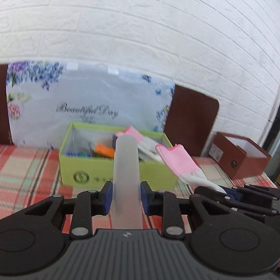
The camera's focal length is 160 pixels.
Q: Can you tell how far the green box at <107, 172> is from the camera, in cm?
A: 32.5
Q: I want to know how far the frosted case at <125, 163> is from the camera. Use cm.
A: 16.8
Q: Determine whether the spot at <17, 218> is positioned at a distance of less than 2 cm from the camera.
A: No
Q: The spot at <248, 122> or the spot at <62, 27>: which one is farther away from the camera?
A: spot at <248, 122>
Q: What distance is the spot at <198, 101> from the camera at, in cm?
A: 50.0
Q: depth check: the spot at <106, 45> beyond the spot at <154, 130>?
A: No
